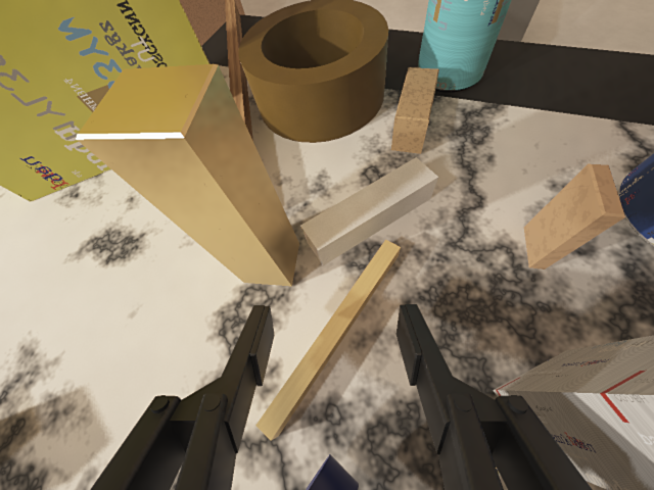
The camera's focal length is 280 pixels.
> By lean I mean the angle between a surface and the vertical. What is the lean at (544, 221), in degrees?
0 deg.
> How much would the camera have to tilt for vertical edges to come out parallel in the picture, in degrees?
62 deg.
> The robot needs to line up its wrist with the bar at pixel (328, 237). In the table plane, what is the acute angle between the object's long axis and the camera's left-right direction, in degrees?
32 deg.
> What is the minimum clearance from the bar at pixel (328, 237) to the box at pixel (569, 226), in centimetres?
5.6 centimeters.
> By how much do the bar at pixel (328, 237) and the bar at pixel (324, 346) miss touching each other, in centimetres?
1.2 centimeters.
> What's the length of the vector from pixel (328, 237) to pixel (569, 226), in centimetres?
11.3 centimeters.
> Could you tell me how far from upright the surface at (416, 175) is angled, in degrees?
90 deg.
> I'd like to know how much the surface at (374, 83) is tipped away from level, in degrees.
90 deg.
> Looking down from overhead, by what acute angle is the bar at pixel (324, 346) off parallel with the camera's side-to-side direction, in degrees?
54 deg.
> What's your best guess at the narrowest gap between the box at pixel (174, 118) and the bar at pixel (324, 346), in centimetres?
3.3 centimeters.
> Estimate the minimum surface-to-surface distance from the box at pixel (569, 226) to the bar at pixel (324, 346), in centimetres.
7.1 centimeters.
